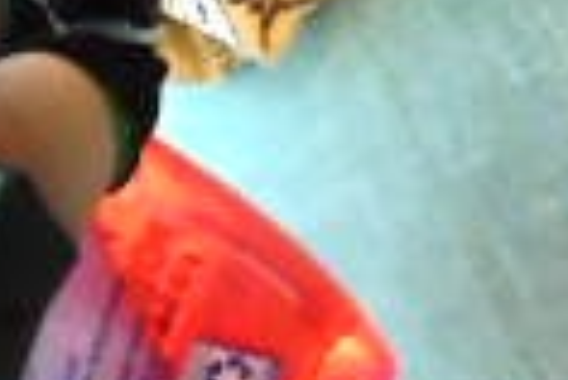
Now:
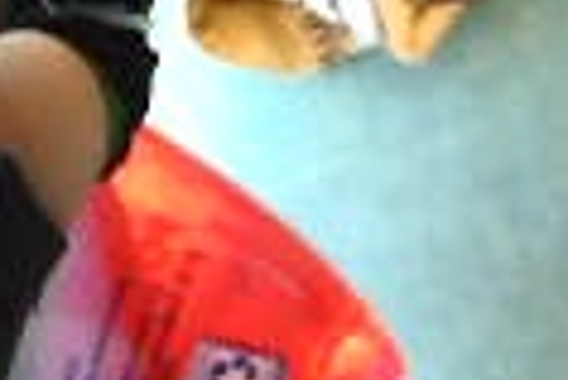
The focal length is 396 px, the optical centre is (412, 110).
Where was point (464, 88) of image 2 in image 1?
[328, 79]
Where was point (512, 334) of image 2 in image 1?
[403, 303]
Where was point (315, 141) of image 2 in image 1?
[232, 141]
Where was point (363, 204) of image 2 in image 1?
[272, 192]
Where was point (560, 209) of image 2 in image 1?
[416, 180]
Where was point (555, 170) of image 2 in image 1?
[406, 145]
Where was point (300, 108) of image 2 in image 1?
[218, 113]
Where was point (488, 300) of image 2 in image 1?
[377, 271]
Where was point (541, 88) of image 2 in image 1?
[385, 72]
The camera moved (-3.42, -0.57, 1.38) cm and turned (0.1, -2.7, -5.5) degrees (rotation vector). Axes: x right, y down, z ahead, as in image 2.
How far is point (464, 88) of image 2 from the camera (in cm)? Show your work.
Match in image 1: (328, 79)
Lens distortion: small
Corrected for the turn = (328, 79) rotated by (-0.1, 2.7, 5.5) degrees = (351, 73)
Disparity in x = 351 - 464 = -113 px
Pixels from centre = 351 - 412 = -61 px
Depth = (focal length × move right - pixels from centre × move ahead) / disparity = (396 × (-3.42) - (-61) × 1.38) / (-113) = (-1354.32 - (-84.18)) / (-113) = -1270.14 / (-113) = 11.2 cm
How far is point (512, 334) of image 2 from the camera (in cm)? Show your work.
Match in image 1: (403, 303)
Lens distortion: too large to triangulate
Depth by eye ≈ 10.7 cm
